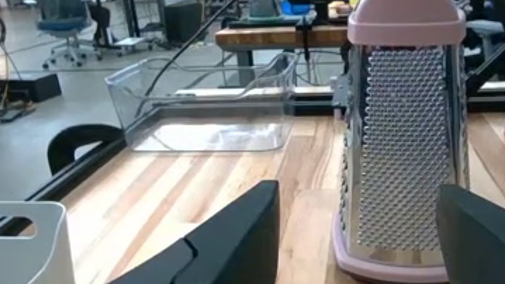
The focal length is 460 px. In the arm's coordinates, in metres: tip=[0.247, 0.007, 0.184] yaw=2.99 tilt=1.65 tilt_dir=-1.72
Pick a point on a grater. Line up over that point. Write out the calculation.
Grater: pixel (401, 128)
Where the gripper would land: below the image
Offset right in the image ≈ 0.044 m
Offset up in the image ≈ 0.212 m
Image right, in the arm's axes = (cos(yaw), sin(yaw)) = (cos(2.99), sin(2.99)) = (-0.989, 0.151)
Image up, in the arm's axes = (-sin(yaw), cos(yaw)) = (-0.151, -0.989)
Move = offset right × image right + offset up × image up = 0.044 × (-0.989, 0.151) + 0.212 × (-0.151, -0.989) = (-0.076, -0.203) m
New position = tip + move = (0.247, 0.007) + (-0.076, -0.203) = (0.171, -0.196) m
Distance to move = √((-0.076)² + (-0.203)²) = 0.217 m
Lined up before the move (within 0.02 m)? 0.217 ≥ 0.02, so no
